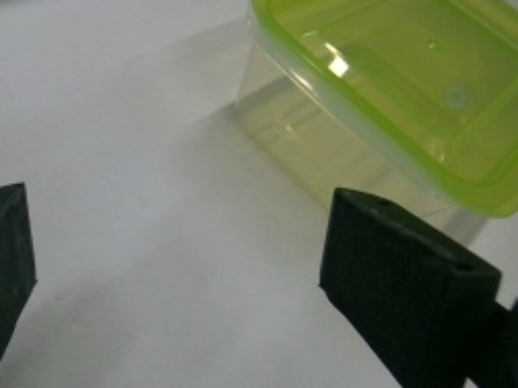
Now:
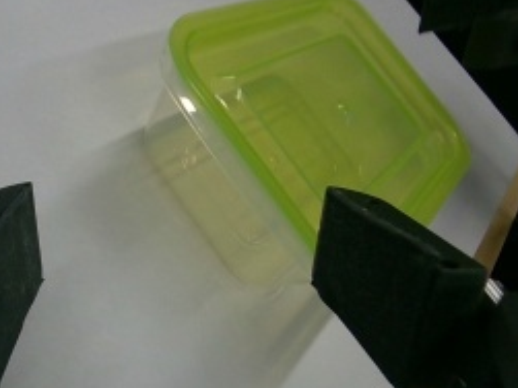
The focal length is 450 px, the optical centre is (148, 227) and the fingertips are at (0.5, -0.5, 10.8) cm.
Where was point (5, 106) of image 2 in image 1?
[103, 99]
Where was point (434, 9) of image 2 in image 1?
out of view
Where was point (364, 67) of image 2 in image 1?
[452, 8]
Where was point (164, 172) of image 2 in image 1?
[258, 138]
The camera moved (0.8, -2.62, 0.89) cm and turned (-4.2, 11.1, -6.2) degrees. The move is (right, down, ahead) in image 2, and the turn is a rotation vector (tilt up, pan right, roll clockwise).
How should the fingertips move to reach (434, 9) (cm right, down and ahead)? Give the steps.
In image 1: out of view, so can't triangulate
Depth ≈ 24.1 cm
Right of the camera ≈ 15.5 cm
Down from the camera ≈ -11.8 cm
Offset = (right, down, depth) − fingertips = (15.5, -11.8, 24.1) − (0.5, -0.5, 10.8) = (15.0, -11.3, 13.3) cm
If I closed now, would that point be between the fingertips? no
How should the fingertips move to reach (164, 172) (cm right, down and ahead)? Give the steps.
In image 1: (258, 138)
Lens distortion: small
With the camera's turn undone = (258, 138) rotated by (4.2, -11.1, 6.2) degrees = (180, 114)
Disparity in y = 114 − 172 = -58 px
Pixels from centre = 114 − 227 = -113 px
Depth = (focal length × move down − pixels from centre × move ahead) ÷ disparity = (450 × (-2.62) − (-113) × 0.89) ÷ (-58) = (-1179 − (-100.57)) ÷ (-58) = -1078.43 ÷ (-58) = 18.6 cm
Right of the camera = (x − centre x) × depth ÷ focal length = (164 − 148) × 18.6 ÷ 450 = 0.7 cm
Down from the camera = (y − centre y) × depth ÷ focal length = (172 − 227) × 18.6 ÷ 450 = -2.3 cm
Offset = (right, down, depth) − fingertips = (0.7, -2.3, 18.6) − (0.5, -0.5, 10.8) = (0.2, -1.8, 7.8) cm
If I closed now, would that point be between the fingertips? no
